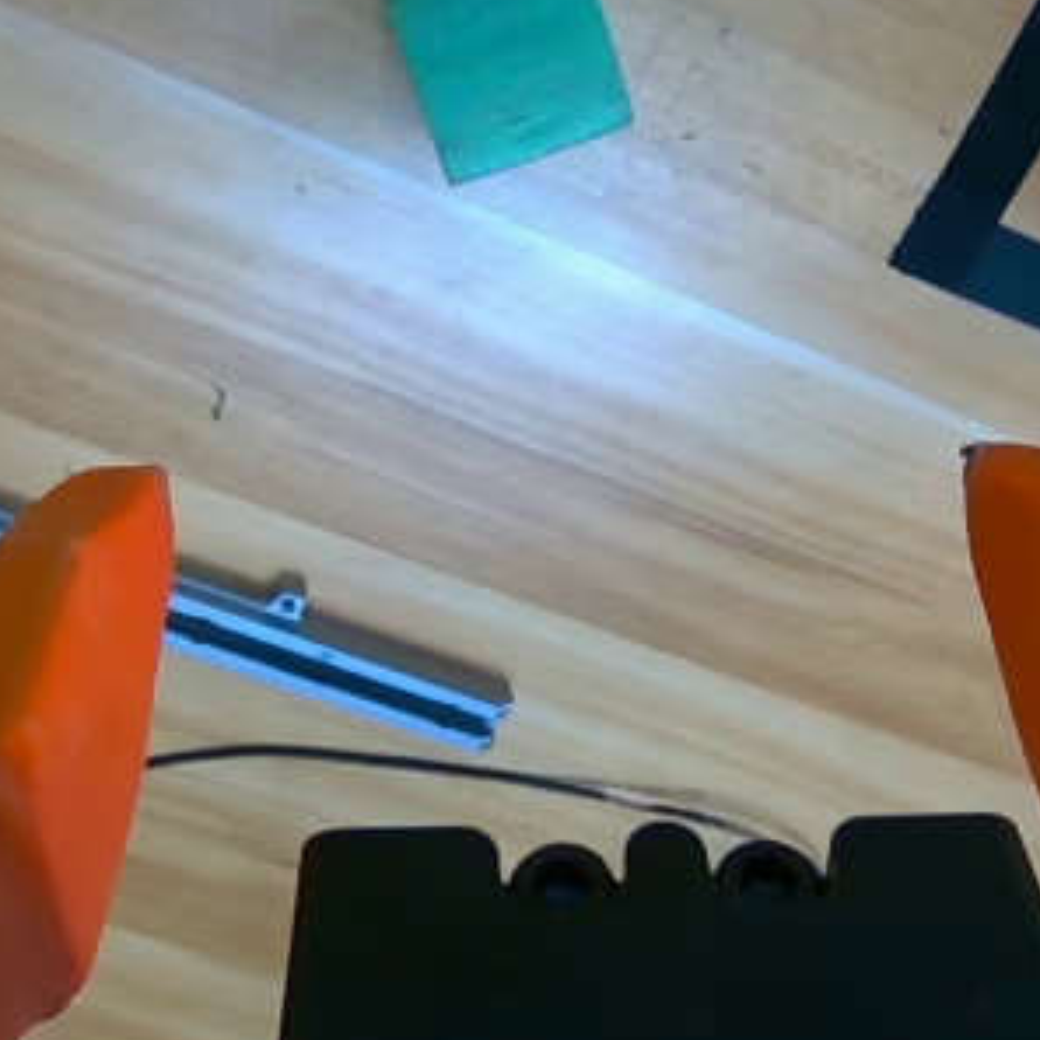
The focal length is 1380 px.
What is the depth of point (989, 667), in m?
0.384
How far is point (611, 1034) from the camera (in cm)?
6.9
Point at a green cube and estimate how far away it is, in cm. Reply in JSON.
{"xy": [502, 33], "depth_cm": 26.9}
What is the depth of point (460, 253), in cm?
32.8
